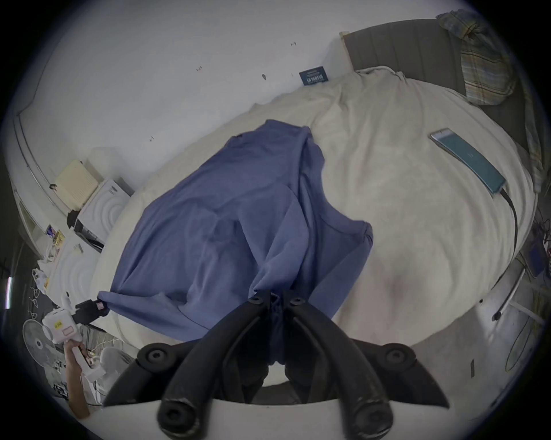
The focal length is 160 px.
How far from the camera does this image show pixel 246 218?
223 millimetres

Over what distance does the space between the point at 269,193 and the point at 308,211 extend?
7.9 cm

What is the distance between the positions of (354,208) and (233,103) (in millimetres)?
1126

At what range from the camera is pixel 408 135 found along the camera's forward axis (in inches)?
7.96

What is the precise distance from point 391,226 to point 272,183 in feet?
0.58

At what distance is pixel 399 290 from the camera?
4.41 inches

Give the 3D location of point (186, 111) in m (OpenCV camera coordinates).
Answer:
(-0.632, -0.776, 0.875)

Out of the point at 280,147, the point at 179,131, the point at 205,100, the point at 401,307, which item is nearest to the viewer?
the point at 401,307

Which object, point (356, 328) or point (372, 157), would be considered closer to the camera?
point (356, 328)

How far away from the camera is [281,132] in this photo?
0.34 metres

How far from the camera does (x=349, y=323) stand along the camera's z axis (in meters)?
0.12

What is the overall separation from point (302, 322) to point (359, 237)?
0.11m

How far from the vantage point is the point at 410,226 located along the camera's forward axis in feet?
0.45

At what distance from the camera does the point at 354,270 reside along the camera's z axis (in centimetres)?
13.0

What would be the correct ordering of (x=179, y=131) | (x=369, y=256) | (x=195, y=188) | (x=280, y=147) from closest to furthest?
(x=369, y=256) → (x=280, y=147) → (x=195, y=188) → (x=179, y=131)

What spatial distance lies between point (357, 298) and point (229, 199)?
238 millimetres

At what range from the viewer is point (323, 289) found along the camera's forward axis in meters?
0.12

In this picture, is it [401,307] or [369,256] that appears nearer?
[401,307]

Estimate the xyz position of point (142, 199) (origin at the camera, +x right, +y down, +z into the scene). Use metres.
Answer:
(-0.705, -0.108, 0.676)

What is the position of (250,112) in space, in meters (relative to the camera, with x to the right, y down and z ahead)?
(-0.135, -0.590, 0.761)

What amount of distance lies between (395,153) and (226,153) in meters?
0.36

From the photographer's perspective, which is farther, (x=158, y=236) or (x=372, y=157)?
(x=158, y=236)

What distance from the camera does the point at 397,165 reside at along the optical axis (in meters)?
0.18
